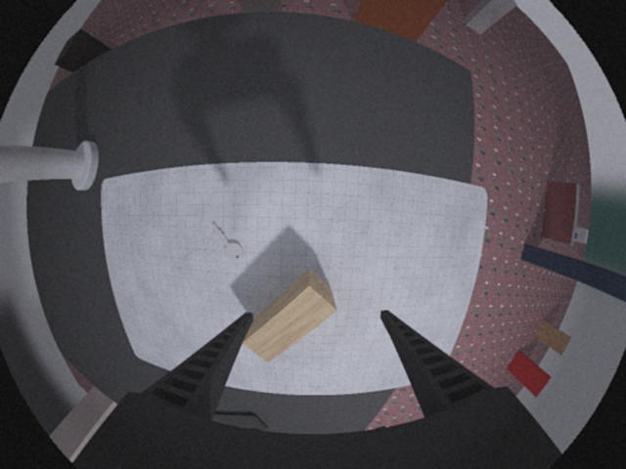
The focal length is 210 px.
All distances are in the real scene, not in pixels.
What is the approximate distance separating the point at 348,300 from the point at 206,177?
0.745 feet

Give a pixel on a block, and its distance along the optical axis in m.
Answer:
[290,317], 0.192 m

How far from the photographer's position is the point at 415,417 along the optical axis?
135.0 centimetres

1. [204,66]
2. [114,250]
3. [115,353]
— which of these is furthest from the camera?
[115,353]

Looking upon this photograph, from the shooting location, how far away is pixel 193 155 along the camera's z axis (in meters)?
0.211

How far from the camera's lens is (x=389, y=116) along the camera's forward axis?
209mm

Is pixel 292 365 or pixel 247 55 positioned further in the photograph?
pixel 292 365

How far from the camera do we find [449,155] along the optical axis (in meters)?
0.217

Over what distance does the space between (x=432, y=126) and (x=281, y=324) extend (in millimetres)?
298

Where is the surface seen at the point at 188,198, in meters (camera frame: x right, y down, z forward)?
(-0.153, -0.044, 0.219)

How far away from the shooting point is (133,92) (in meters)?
0.185

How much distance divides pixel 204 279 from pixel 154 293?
0.106 meters

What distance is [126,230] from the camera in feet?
0.728

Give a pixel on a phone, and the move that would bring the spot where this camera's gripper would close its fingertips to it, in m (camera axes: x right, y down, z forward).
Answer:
[240,419], offset (-0.150, 0.315, 0.142)

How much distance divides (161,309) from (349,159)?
33.7 centimetres

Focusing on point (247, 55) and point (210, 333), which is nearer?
point (247, 55)

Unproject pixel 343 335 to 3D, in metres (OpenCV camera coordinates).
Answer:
(0.041, 0.136, 0.253)

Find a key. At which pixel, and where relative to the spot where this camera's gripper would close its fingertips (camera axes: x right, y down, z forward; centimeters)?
(230,247), offset (-9.8, -4.3, 8.9)

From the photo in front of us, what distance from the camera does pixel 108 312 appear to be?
24.6 centimetres

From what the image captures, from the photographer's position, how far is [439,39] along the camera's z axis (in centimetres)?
80.4
